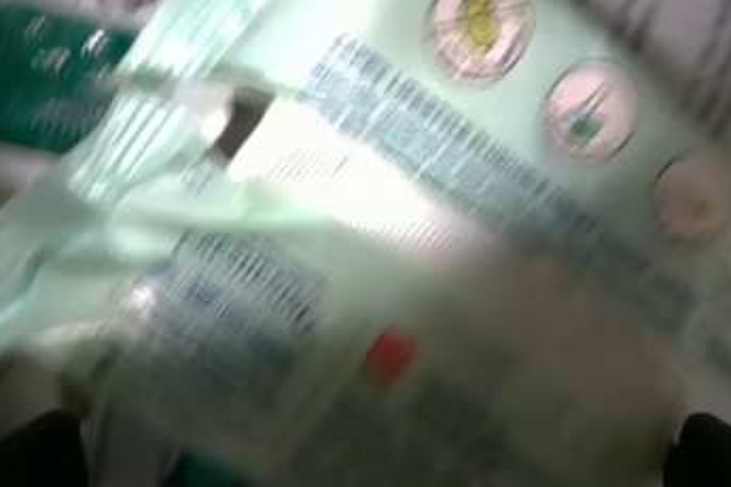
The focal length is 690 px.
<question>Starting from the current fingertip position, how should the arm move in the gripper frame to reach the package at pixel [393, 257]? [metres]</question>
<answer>right by 0.004, up by 0.027 and forward by 0.008</answer>
